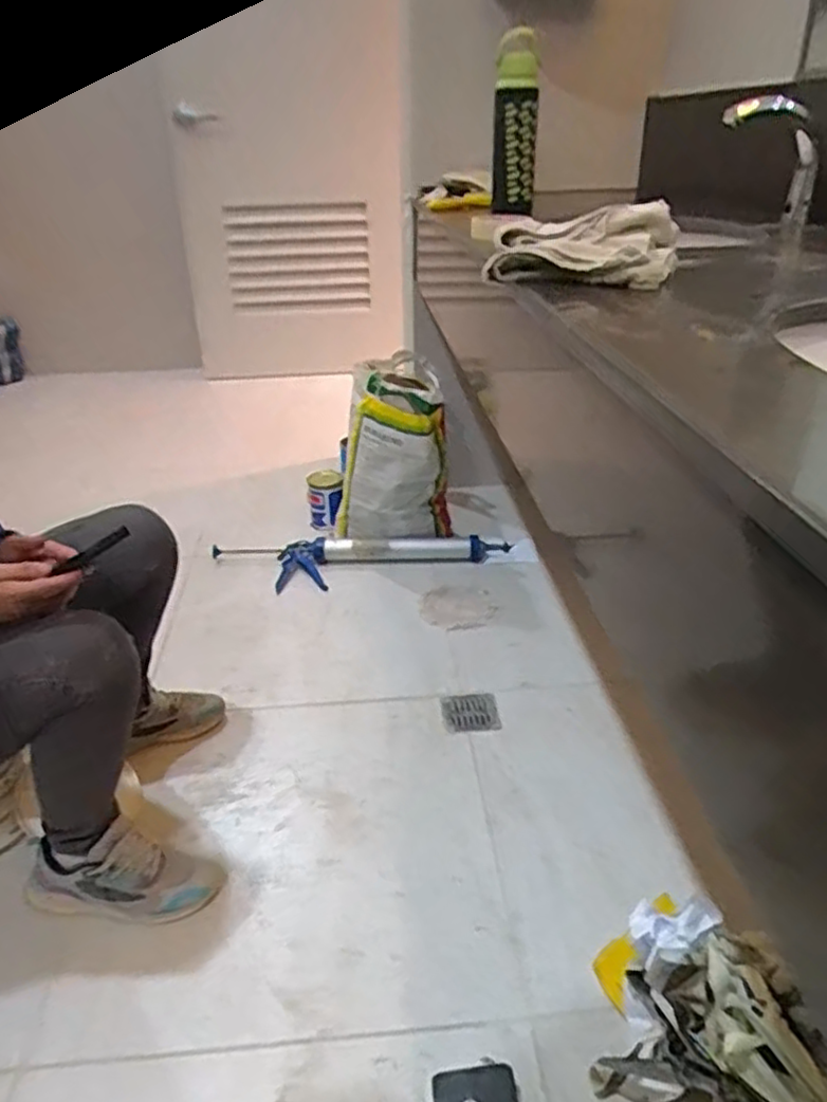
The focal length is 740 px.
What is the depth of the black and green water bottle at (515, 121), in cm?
134.3
